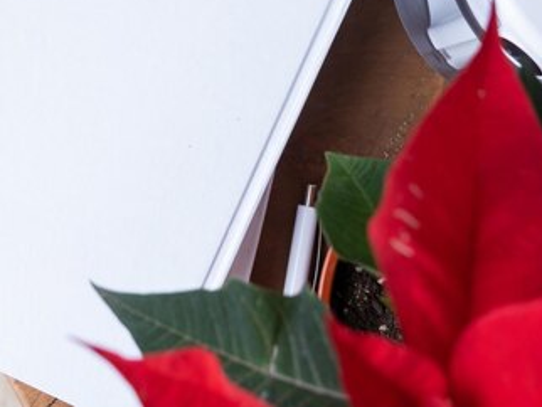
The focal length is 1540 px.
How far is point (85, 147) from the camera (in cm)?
67.2
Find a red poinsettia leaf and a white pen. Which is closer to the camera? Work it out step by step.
Red poinsettia leaf: pixel (477, 209), depth ≈ 44.0 cm
White pen: pixel (302, 244), depth ≈ 68.0 cm
Compare the depths: 44.0 < 68.0
Closer to the camera: red poinsettia leaf
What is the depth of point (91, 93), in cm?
67.2
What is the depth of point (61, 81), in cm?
67.3
